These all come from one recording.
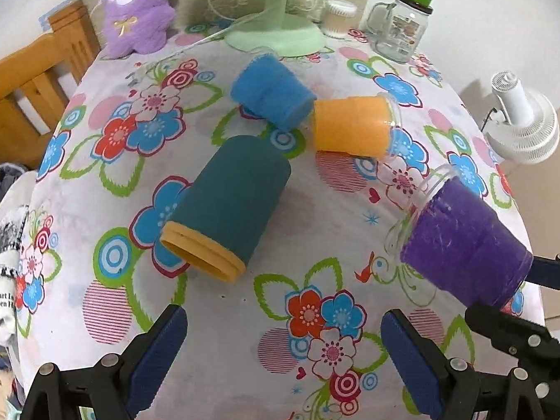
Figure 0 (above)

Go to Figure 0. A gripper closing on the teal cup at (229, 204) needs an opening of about 2.5in.
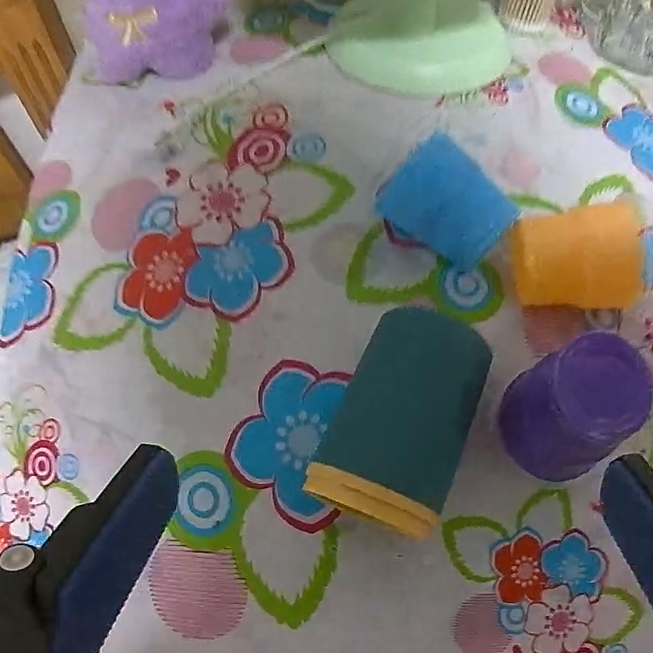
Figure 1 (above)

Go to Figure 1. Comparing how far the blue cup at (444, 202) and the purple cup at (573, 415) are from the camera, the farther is the blue cup.
